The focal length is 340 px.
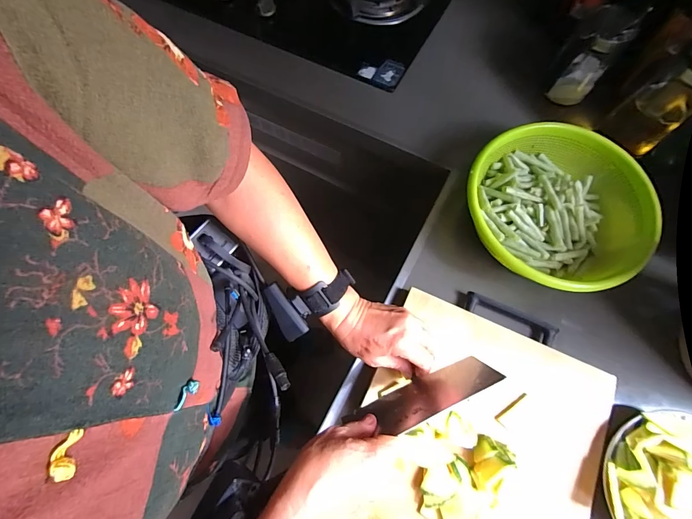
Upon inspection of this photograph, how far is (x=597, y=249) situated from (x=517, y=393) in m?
0.237

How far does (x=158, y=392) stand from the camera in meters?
0.203

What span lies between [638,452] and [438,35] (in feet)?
2.504

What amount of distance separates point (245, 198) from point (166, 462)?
21.8 centimetres

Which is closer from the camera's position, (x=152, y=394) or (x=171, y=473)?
(x=152, y=394)

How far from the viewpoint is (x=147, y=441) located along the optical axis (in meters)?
0.200

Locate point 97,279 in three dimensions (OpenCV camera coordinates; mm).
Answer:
(-121, 10, 164)

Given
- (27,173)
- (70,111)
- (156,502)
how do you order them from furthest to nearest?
(156,502) > (70,111) > (27,173)

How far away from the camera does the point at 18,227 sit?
0.138 meters

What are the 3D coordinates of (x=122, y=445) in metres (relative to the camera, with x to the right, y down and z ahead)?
(-0.121, 0.101, 0.182)

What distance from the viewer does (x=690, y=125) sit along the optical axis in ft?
1.575

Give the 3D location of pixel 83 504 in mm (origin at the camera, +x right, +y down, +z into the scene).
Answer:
(-127, 119, 163)

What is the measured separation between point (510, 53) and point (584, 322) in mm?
525

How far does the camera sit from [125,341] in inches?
7.03

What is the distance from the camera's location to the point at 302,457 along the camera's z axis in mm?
288

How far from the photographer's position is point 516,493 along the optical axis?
382 mm

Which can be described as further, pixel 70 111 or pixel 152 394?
pixel 152 394

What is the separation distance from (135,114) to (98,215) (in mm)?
62

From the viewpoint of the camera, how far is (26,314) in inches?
5.48

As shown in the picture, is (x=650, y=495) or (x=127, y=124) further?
(x=650, y=495)

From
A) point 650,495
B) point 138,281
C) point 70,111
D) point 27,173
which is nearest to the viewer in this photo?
point 27,173

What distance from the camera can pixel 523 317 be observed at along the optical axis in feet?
1.518

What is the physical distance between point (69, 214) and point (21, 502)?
0.124 metres
